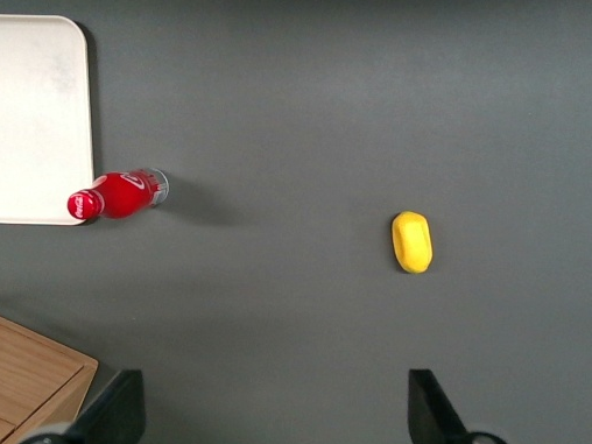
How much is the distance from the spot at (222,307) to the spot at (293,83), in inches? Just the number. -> 12.6
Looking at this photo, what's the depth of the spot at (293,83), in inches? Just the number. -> 22.8
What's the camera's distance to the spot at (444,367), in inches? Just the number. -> 25.3
